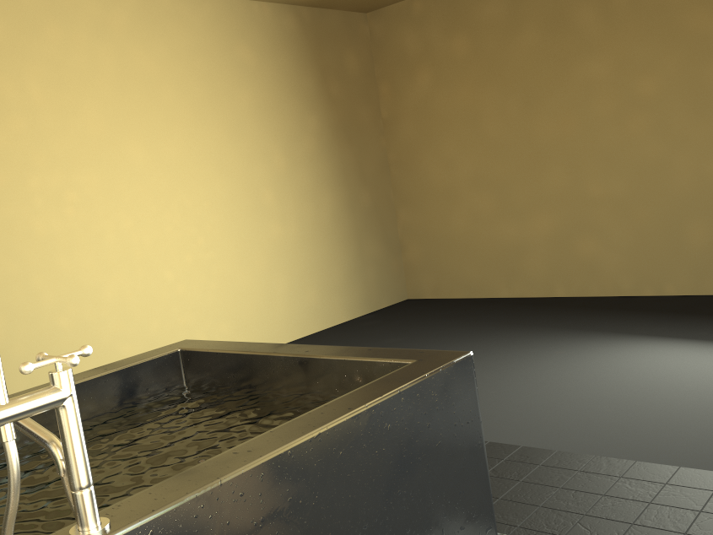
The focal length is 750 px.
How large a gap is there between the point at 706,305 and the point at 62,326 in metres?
4.15

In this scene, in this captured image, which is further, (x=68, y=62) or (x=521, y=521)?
(x=68, y=62)

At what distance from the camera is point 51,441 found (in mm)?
1034

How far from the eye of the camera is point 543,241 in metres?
6.06

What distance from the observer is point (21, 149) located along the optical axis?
4.33m

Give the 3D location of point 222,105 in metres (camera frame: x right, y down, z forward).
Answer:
(-0.99, -1.19, 5.47)

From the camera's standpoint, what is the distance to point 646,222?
551cm

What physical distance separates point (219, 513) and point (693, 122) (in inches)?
195

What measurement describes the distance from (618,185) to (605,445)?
3096 mm

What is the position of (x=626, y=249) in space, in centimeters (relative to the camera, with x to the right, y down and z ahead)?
(203, -14, 564)

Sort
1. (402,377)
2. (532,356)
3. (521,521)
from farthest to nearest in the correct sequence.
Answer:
1. (532,356)
2. (521,521)
3. (402,377)

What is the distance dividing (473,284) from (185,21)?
3.22 m

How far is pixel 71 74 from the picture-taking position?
4.58 meters

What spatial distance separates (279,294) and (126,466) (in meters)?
4.22

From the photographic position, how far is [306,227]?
6083mm

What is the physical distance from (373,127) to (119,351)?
10.4ft

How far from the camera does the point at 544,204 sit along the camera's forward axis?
600cm

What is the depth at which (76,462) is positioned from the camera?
3.30ft

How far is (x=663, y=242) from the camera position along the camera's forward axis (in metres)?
5.45

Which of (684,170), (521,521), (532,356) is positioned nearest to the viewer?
(521,521)

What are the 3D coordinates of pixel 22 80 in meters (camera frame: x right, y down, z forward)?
(-1.96, -1.09, 4.35)

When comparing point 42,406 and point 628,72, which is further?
point 628,72
